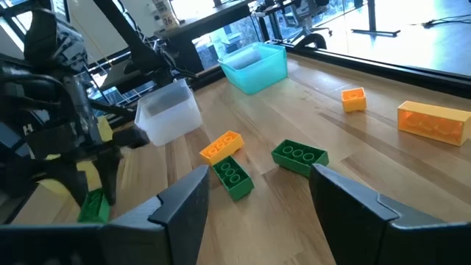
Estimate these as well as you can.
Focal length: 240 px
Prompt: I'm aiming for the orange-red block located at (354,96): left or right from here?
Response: right

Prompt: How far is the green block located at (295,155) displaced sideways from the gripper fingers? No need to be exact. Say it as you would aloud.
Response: right: six centimetres

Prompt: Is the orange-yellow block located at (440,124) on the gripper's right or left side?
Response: right

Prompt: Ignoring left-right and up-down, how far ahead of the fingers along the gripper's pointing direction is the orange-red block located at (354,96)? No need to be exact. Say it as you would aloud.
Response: twenty-six centimetres

